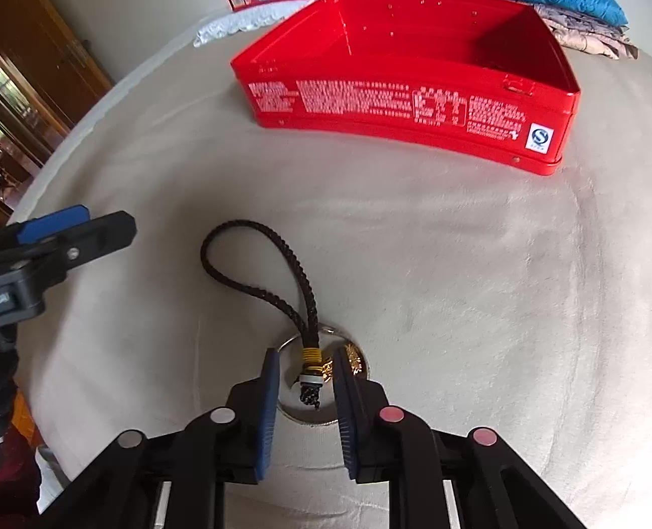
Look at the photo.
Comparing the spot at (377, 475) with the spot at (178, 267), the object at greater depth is the spot at (178, 267).
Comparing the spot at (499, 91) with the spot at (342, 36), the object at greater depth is the spot at (342, 36).
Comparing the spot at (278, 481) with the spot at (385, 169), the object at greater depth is the spot at (385, 169).
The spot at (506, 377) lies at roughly 12 cm from the camera.
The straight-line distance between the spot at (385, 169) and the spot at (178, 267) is 15 cm.
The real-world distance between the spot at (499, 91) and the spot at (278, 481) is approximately 23 cm.
